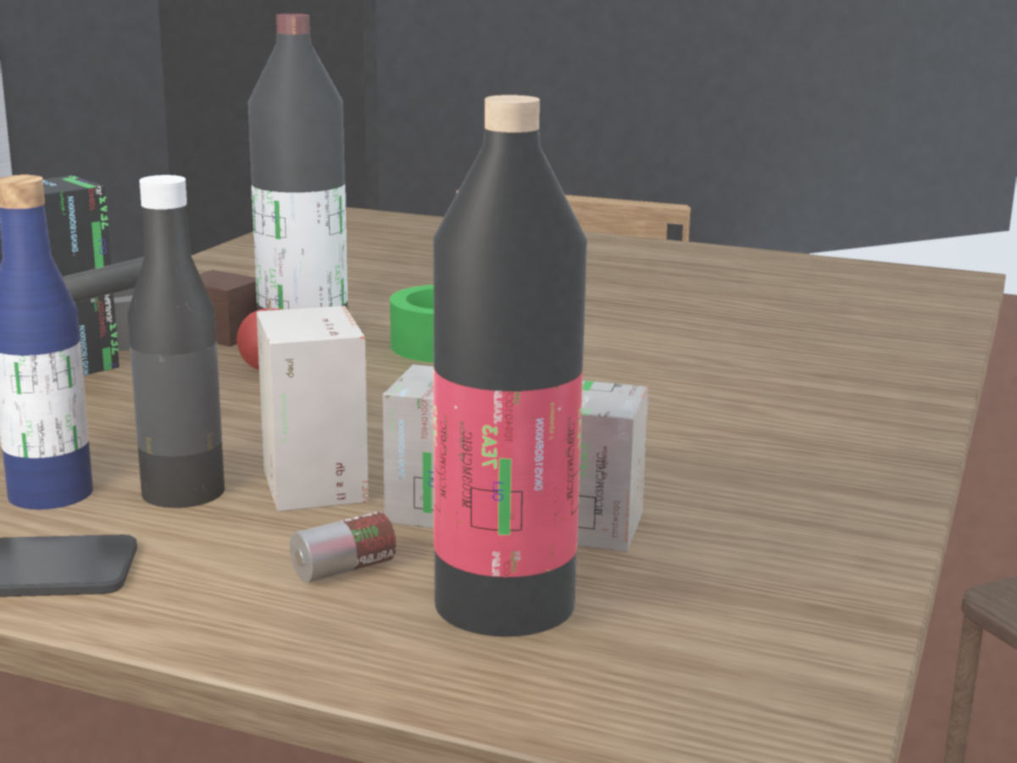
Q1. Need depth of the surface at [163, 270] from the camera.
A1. ~0.958 m

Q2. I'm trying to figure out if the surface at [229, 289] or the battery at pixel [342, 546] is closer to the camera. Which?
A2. the battery at pixel [342, 546]

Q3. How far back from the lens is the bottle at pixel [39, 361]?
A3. ~0.963 m

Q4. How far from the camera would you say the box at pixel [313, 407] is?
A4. ~0.982 m

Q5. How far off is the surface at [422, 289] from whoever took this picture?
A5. ~1.388 m

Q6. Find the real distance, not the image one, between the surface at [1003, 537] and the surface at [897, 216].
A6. ~2.887 m

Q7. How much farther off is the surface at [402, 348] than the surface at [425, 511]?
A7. ~0.362 m

